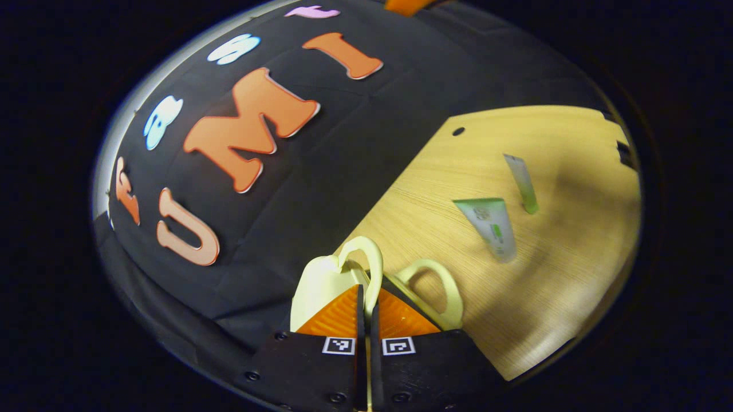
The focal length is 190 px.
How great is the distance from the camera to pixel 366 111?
0.55m

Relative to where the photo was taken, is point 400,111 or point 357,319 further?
point 400,111

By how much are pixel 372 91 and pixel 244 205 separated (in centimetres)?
60.4

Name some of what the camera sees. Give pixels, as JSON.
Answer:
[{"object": "slimmer tube", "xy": [522, 182]}, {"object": "light wooden counter", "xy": [550, 274]}, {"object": "wider tube", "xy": [491, 229]}, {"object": "small cream suitcase", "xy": [318, 283]}]

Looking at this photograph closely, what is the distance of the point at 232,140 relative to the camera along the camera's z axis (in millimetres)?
377

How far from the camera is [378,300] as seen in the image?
0.349ft

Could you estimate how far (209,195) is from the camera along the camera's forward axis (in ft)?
1.36

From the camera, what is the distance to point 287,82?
0.40m

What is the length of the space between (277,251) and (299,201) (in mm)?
217

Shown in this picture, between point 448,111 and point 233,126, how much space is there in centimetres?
69.7

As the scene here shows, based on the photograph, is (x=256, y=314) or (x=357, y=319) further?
(x=256, y=314)

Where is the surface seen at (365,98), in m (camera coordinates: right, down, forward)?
(-0.002, -0.442, 0.533)

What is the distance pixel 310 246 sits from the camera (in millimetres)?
582

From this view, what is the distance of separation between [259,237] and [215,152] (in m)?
0.34

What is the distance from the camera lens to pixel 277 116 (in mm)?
414

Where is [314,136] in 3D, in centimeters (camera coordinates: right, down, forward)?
(-15.7, -25.1, 50.2)

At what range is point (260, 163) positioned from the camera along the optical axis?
0.45 meters

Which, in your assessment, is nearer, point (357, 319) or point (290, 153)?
point (357, 319)
